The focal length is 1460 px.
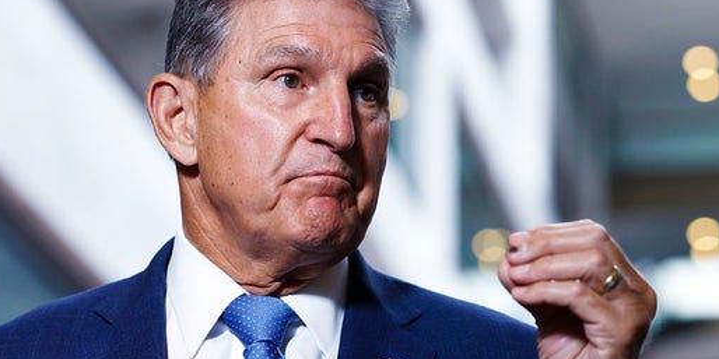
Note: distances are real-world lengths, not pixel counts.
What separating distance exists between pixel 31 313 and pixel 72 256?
1198 mm

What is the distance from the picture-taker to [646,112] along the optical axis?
1464 centimetres

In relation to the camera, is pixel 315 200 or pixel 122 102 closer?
pixel 315 200

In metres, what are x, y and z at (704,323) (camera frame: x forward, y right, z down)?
(15.79, 3.74, 1.56)

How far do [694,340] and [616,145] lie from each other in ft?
8.56

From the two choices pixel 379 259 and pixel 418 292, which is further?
pixel 379 259

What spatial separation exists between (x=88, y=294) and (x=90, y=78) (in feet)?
4.21

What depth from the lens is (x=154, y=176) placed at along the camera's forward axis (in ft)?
11.9

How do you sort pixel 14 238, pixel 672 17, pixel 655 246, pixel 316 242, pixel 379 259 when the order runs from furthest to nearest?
pixel 655 246 > pixel 672 17 > pixel 379 259 > pixel 14 238 > pixel 316 242

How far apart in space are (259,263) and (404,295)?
0.81 ft

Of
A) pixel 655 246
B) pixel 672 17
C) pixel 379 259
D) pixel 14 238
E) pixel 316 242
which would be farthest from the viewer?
pixel 655 246

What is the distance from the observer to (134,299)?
82.5 inches

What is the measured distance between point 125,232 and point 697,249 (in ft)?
40.7

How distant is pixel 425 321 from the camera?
209cm

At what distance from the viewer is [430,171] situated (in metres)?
7.15

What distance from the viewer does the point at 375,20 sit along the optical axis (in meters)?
2.04

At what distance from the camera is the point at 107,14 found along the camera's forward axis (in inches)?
141

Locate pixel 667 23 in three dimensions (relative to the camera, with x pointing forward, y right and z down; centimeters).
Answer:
(1251, 265, -135)

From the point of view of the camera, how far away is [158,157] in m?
3.67

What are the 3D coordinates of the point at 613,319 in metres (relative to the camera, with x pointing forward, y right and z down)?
(1.79, 0.31, 0.17)

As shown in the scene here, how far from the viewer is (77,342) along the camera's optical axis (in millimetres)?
2042

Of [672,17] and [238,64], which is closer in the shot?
[238,64]

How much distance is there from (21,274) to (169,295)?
1232 millimetres
